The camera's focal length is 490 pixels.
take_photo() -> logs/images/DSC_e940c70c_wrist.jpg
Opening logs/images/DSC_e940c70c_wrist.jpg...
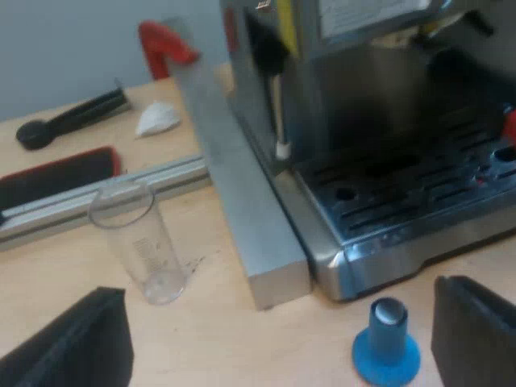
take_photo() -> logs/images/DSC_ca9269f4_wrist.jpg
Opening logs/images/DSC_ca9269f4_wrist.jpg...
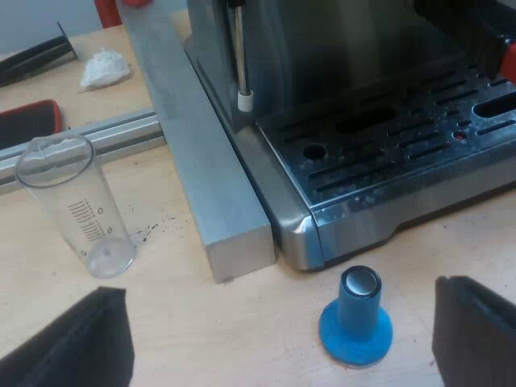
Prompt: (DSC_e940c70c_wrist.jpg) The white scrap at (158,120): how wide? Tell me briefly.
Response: Roughly 3.8 centimetres.

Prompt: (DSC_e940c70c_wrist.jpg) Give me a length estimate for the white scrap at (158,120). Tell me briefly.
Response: I make the white scrap at (158,120) about 5.4 centimetres.

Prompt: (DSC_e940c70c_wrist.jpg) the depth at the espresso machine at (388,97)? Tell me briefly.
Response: It's about 46.0 centimetres away.

